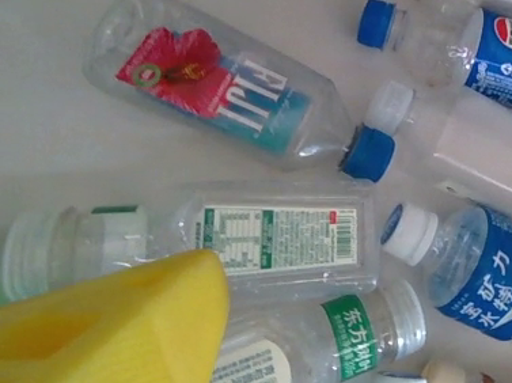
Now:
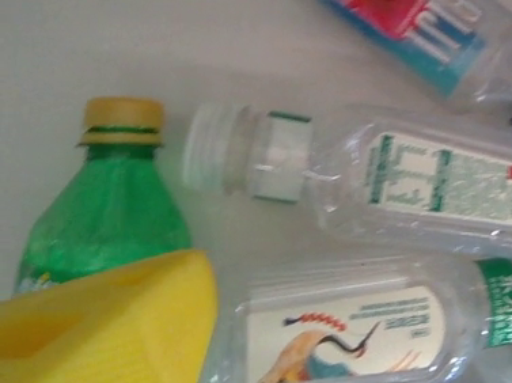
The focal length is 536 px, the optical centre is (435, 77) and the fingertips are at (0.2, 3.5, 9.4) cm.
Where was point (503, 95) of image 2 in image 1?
[324, 146]
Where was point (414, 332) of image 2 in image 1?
out of view
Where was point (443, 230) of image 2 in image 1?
[277, 283]
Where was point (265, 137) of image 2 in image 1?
[98, 233]
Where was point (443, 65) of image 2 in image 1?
[258, 132]
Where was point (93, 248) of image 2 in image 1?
out of view
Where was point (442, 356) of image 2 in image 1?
out of view
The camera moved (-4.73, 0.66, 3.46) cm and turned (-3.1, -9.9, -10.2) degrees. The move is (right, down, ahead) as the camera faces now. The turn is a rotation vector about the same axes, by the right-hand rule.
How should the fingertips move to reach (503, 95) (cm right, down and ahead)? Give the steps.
Match in image 1: (324, 146)
Lens distortion: small
With the camera's turn undone = (324, 146) rotated by (3.1, 9.9, 10.2) degrees = (410, 104)
Parallax in x = 410 - 503 = -93 px
Pixels from centre = 410 - 435 = -25 px
Depth = (focal length · move right - pixels from centre · move ahead) / parallax = (536 · (-4.73) - (-25) · 3.46) / (-93) = (-2535.28 - (-86.5)) / (-93) = -2448.78 / (-93) = 26.3 cm
Right of the camera = (x - centre x) · depth / focal length = (503 - 435) · 26.3 / 536 = 3.3 cm
Down from the camera = (y - centre y) · depth / focal length = (95 - 77) · 26.3 / 536 = 0.9 cm
From the fingertips = (right, down, depth) - fingertips = (3.3, 0.9, 26.3) - (0.2, 3.5, 9.4) = (3.1, -2.6, 16.9) cm
If I closed now, would that point be between the fingertips? no
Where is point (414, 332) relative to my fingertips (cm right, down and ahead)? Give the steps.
Match in image 1: out of view, so can't triangulate
Depth by eye ≈ 21.3 cm
Right of the camera = (x - centre x) · depth / focal length = (414 - 435) · 21.3 / 536 = -0.8 cm
Down from the camera = (y - centre y) · depth / focal length = (332 - 77) · 21.3 / 536 = 10.1 cm
From the fingertips = (right, down, depth) - fingertips = (-0.8, 10.1, 21.3) - (0.2, 3.5, 9.4) = (-1.0, 6.6, 11.9) cm
If I closed now, would that point be between the fingertips? no
